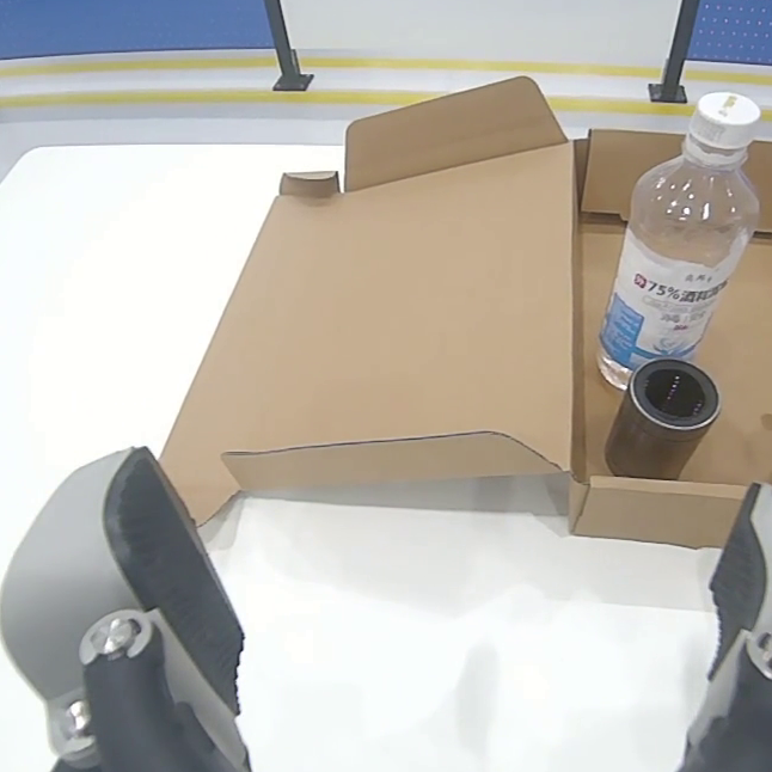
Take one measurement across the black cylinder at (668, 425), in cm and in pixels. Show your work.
Real size ≈ 4.6 cm
Edges: (621, 405), (699, 439)
Size in the image = √((699 − 621)² + (439 − 405)²) = 85 px
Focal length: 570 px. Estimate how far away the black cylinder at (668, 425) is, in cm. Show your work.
Depth = focal length × real size / size in the image = 570 × 4.6 / 85 = 30.8 cm
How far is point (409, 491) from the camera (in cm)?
36.8
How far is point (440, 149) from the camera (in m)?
0.48
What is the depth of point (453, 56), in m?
2.18
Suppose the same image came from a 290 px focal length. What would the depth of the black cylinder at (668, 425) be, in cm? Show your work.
Depth = focal length × real size / size in the image = 290 × 4.6 / 85 = 15.7 cm
